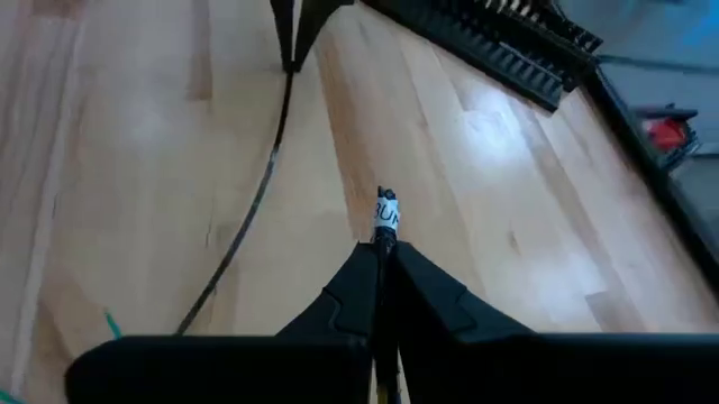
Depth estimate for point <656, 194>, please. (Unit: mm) Close to 375 mm.
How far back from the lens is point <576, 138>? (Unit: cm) The camera is 38.6 cm from point <576, 138>.
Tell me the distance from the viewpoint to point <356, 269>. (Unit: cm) The camera is 8.5 cm from point <356, 269>.
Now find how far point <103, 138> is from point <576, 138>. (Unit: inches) About 16.8 in, straight-line.
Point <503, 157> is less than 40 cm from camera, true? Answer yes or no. yes
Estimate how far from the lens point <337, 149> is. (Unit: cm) 29.2 cm from the camera.
